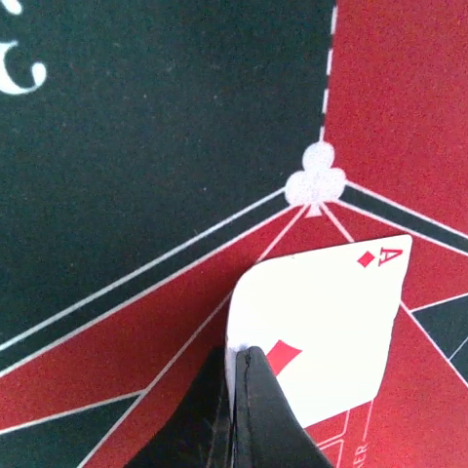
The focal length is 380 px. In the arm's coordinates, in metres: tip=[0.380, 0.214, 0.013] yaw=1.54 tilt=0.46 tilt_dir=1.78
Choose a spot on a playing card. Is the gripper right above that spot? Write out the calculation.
Playing card: pixel (318, 309)
Going straight down, the gripper lands at: (237, 360)
Gap right in the picture ≈ 0.024 m
Gap up in the picture ≈ 0.009 m
Picture right, in the arm's axes = (cos(yaw), sin(yaw)) = (cos(1.54), sin(1.54)) = (0.031, 1.000)
Picture up, in the arm's axes = (-sin(yaw), cos(yaw)) = (-1.000, 0.031)
Move = gap right × picture right + gap up × picture up = 0.024 × (0.031, 1.000) + 0.009 × (-1.000, 0.031) = (-0.008, 0.024) m
New position = tip + move = (0.380, 0.214) + (-0.008, 0.024) = (0.372, 0.238) m
Length of the move = √((-0.008)² + 0.024²) = 0.025 m
Lined up (within 0.02 m)? 0.025 ≥ 0.02, so no
